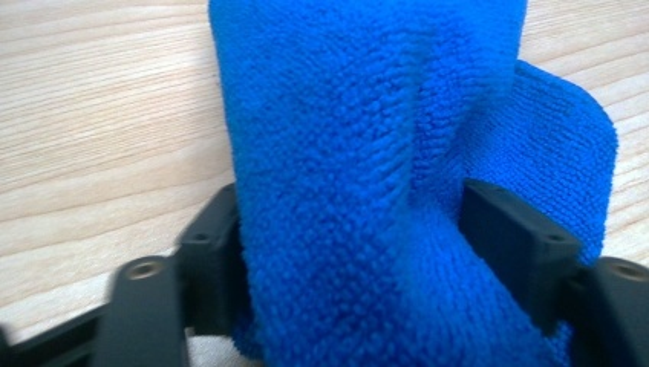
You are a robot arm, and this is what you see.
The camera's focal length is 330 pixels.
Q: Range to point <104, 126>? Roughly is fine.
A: Around 13 cm
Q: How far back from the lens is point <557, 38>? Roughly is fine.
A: Around 16 cm
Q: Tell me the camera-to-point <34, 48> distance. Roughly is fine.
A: Around 15 cm
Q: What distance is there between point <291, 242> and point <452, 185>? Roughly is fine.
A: Around 5 cm
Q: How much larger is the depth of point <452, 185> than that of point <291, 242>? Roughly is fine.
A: Around 3 cm
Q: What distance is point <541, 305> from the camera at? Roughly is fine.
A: Around 7 cm
